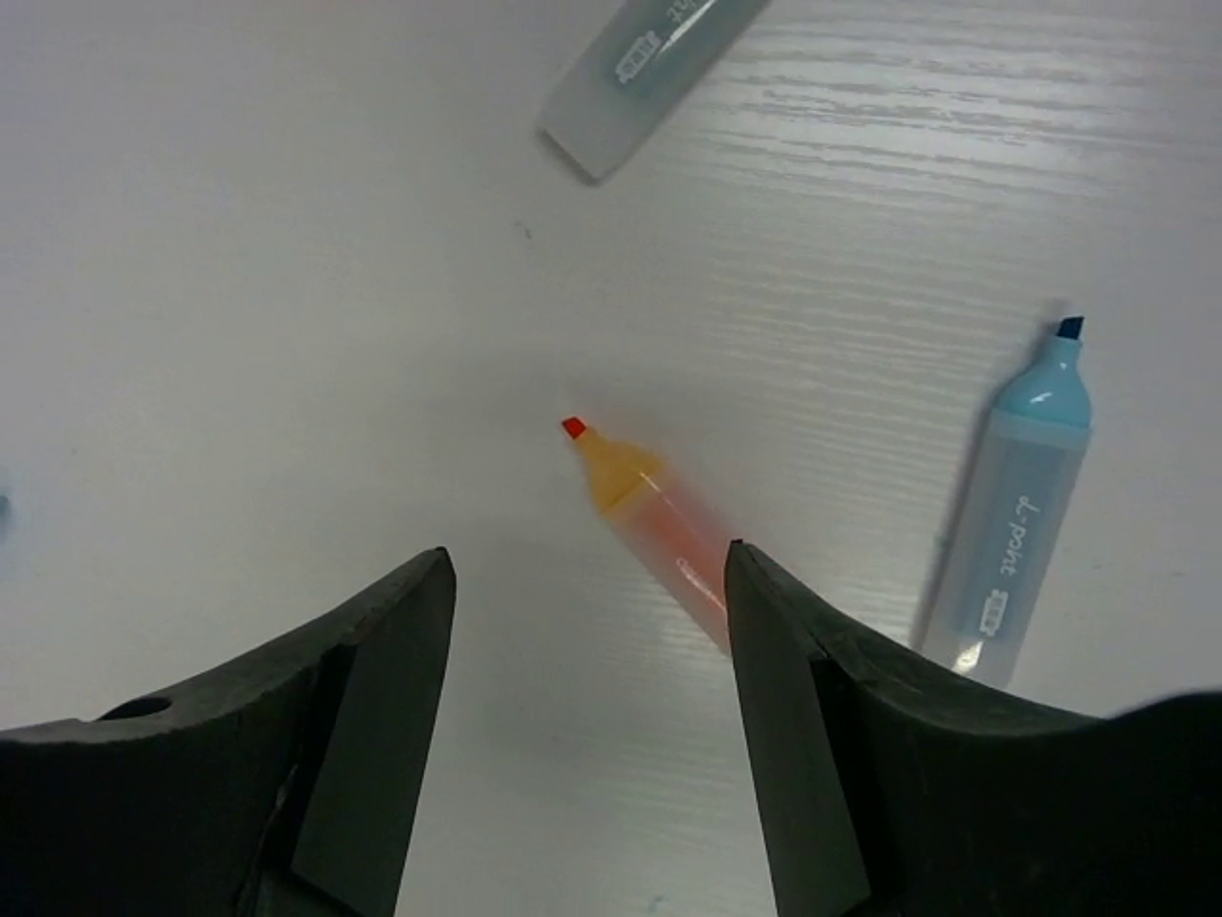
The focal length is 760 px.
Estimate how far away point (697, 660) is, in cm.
22.8
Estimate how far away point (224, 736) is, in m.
0.064
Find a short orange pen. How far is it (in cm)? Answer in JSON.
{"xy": [676, 535], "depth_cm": 20.8}
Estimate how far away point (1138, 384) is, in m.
0.189
